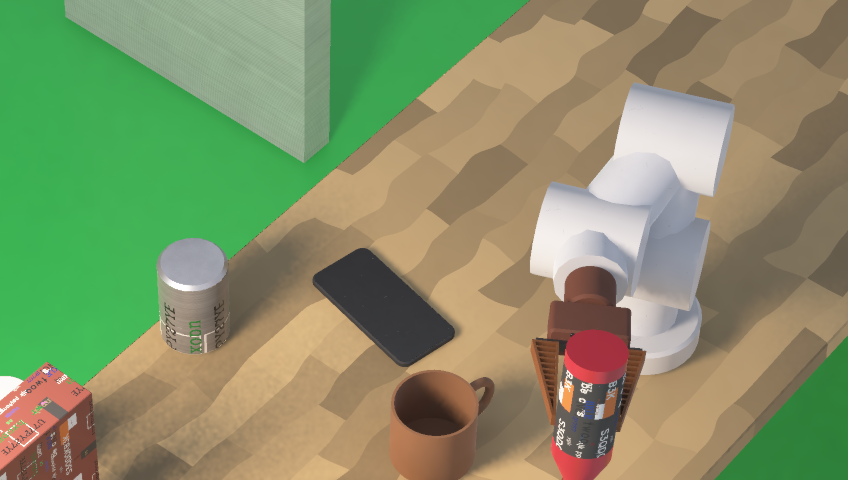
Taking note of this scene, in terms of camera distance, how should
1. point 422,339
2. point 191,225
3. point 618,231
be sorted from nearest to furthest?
point 618,231
point 422,339
point 191,225

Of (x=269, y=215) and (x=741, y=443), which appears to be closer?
(x=741, y=443)

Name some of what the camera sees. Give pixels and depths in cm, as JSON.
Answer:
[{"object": "can", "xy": [193, 296], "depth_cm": 286.4}, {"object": "phone", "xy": [383, 307], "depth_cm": 298.0}]

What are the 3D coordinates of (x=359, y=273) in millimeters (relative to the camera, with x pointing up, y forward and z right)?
(-36, 3012, -70)

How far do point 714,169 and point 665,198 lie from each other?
2.32 inches

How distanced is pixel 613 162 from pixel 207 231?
129.9 centimetres

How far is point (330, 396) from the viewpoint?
2907 millimetres

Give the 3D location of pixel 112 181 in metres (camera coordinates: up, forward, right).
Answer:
(0.086, 4.075, -0.456)

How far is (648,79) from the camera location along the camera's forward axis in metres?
3.240

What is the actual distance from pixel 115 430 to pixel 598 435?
1.829 feet

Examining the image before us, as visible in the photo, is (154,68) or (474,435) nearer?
(474,435)

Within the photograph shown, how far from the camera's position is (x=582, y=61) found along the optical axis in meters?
3.256

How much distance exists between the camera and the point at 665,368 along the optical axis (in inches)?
115.52

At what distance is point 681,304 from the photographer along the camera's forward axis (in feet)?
9.389

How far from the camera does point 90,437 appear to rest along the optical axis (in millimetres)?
2655

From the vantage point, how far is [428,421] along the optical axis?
9.461 feet

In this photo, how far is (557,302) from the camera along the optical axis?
271.7 cm

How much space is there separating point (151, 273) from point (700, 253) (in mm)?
1297
